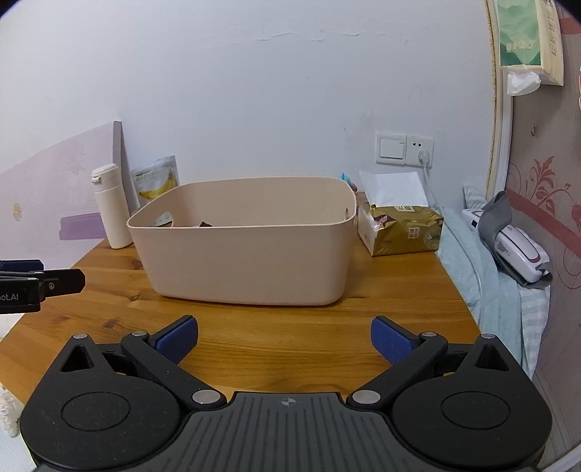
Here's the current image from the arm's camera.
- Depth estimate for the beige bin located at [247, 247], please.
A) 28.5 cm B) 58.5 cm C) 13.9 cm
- A
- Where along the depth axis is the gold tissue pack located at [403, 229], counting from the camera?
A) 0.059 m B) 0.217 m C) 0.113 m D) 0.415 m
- D
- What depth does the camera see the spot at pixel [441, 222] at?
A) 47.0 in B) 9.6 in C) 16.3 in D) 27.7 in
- C
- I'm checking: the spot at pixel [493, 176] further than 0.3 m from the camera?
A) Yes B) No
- A
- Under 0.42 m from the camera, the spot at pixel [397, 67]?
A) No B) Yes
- A
